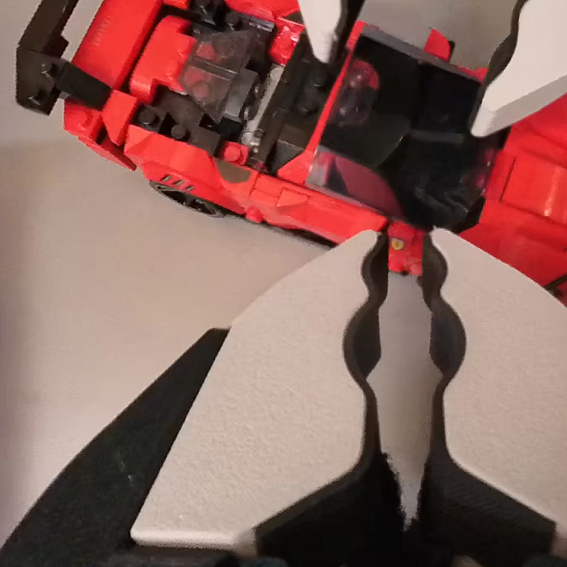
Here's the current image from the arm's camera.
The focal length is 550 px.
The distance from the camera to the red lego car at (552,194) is 145 millimetres.
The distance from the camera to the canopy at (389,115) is 146 millimetres.
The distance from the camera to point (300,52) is 158 millimetres.
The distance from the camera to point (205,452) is 79 millimetres.
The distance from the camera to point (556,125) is 148 millimetres.
